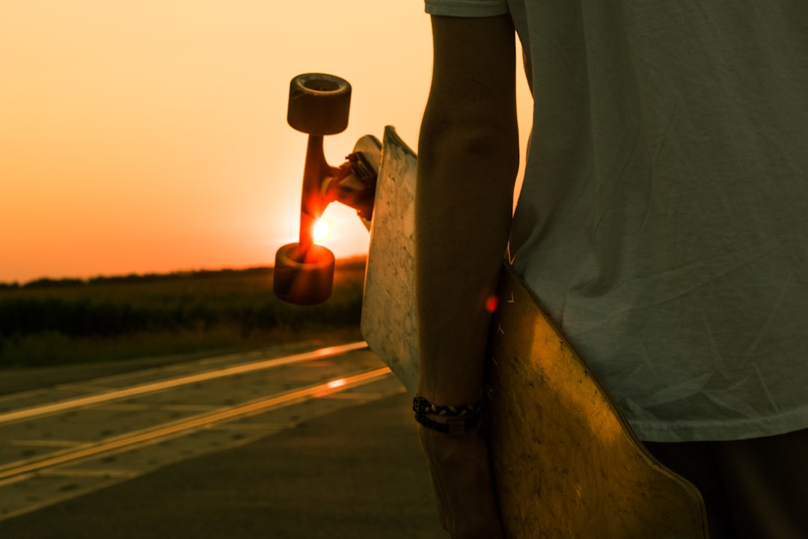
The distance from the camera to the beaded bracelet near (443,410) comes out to 131 cm.
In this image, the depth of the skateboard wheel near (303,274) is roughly 156 cm.
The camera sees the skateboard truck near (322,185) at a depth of 156 cm.
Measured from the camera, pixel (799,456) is 124 cm away.
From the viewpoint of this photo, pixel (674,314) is 122 cm away.
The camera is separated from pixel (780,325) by 121 cm.
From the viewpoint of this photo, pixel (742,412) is 122 cm away.
